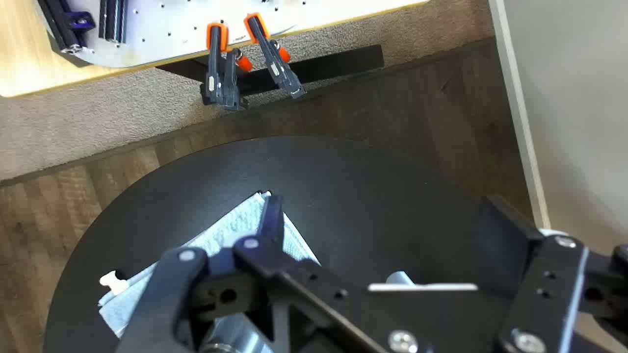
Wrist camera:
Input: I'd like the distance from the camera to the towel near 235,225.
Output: 0.66 metres
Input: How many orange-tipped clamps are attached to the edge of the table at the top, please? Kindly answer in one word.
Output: Two
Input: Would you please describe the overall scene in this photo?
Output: The camera looks down past dark gripper parts at a round black table with some items on it, including a light blue cloth. Beyond it are a wood-look floor, a strip of carpet and the edge of another table with a metal plate and clamps. A pale wall stands on the right.
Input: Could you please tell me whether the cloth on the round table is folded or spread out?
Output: It is folded.
